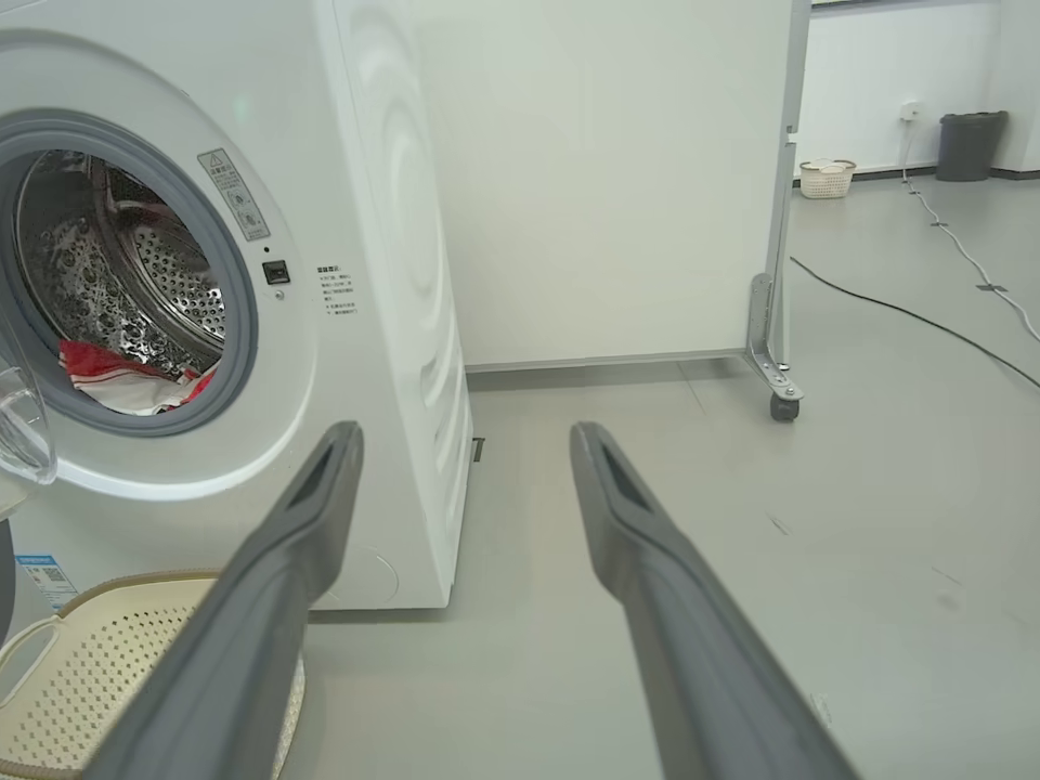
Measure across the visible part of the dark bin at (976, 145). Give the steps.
Actual span ≈ 21.3 cm
Opposite edges: (940, 142), (997, 147)
Span in pixels = √((997 − 940)² + (147 − 142)²) = 57 px
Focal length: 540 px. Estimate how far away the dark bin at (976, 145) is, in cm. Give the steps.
Depth = focal length × actual span / span in pixels = 540 × 21.3 / 57 = 201.8 cm
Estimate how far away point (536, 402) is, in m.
1.041
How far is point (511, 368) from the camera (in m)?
1.074
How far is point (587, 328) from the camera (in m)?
1.009
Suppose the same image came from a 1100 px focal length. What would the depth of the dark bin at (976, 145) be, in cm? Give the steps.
Depth = focal length × actual span / span in pixels = 1100 × 21.3 / 57 = 411.1 cm
